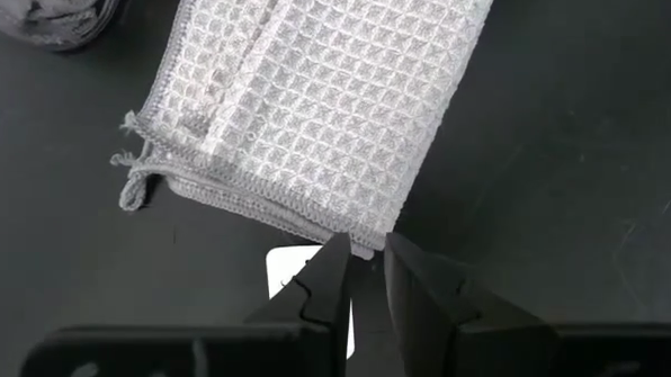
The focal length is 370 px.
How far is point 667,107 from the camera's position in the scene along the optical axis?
0.509ft

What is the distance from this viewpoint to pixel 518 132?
15.7cm

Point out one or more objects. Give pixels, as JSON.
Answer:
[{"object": "small white tag", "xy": [293, 271]}]

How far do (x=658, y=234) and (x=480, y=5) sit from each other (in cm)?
12.4

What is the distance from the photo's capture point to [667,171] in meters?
0.155

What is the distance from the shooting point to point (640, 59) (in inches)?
6.12

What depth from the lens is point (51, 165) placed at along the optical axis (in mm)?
166

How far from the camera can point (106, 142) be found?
0.541ft

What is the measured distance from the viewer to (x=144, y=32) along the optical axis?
0.164 metres

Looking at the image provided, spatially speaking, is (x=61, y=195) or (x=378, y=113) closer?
(x=378, y=113)

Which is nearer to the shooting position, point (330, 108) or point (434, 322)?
point (434, 322)

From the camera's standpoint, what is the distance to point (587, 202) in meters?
0.156

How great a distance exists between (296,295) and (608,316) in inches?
6.21

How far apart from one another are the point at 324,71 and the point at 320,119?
1.9 centimetres

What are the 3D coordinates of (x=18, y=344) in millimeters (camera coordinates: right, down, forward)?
(-146, 72, 166)

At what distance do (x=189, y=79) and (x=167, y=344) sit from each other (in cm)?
13.6

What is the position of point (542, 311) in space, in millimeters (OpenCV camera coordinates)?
(90, 53, 157)

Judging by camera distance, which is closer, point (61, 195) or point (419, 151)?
point (419, 151)
